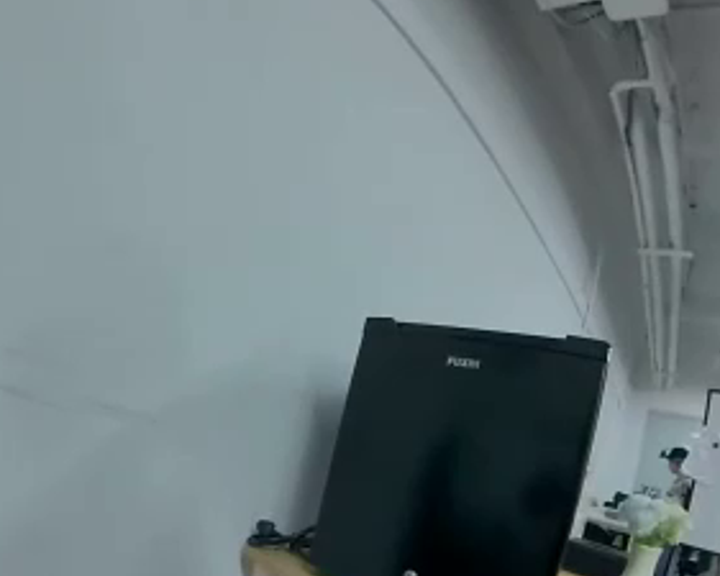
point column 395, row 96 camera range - 114 cm
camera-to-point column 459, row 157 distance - 137 cm
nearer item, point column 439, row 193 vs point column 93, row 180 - Point column 93, row 180
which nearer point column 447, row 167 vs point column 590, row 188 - Point column 447, row 167
